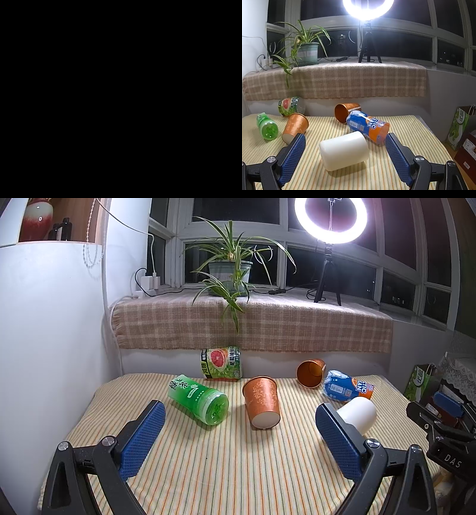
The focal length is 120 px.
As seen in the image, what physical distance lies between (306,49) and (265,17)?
52.8cm

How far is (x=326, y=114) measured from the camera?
500 mm

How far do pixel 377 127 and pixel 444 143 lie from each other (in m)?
0.626

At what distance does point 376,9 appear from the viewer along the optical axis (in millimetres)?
449

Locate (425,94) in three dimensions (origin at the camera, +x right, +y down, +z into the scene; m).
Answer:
(0.290, -0.006, 0.481)

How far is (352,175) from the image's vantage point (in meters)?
0.219

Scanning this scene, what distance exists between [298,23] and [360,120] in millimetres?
1185

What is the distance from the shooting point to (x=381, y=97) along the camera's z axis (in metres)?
0.497

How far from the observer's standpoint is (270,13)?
0.674 metres

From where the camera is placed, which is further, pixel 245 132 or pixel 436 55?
pixel 436 55

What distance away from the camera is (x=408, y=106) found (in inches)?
20.26

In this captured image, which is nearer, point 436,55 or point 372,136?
point 372,136

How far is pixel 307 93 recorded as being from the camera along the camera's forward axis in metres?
0.472

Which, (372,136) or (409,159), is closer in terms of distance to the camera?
(409,159)

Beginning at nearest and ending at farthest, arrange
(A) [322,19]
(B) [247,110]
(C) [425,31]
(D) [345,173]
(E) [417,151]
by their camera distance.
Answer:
1. (D) [345,173]
2. (E) [417,151]
3. (B) [247,110]
4. (A) [322,19]
5. (C) [425,31]

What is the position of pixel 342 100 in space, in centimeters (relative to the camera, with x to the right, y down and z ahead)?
(-6.6, 2.4, 48.8)

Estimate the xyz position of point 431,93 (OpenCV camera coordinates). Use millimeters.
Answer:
(347, -13, 507)

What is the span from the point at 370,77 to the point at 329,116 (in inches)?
9.13

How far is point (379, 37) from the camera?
1.132 m

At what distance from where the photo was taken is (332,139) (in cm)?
23.8

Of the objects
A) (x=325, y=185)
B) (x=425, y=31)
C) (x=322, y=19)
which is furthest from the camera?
(x=425, y=31)

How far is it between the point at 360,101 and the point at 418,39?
1124 mm

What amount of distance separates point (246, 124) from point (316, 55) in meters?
0.485
